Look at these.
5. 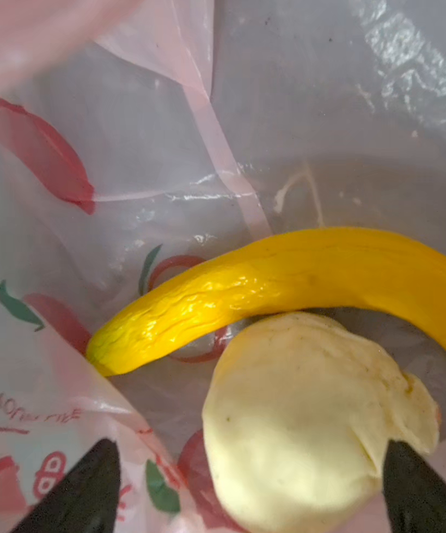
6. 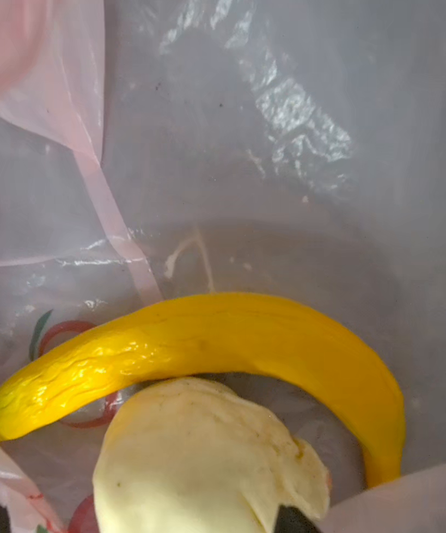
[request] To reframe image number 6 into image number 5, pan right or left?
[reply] left
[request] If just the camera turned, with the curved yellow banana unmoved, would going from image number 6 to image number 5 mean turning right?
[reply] no
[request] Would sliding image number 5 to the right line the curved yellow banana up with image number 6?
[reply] no
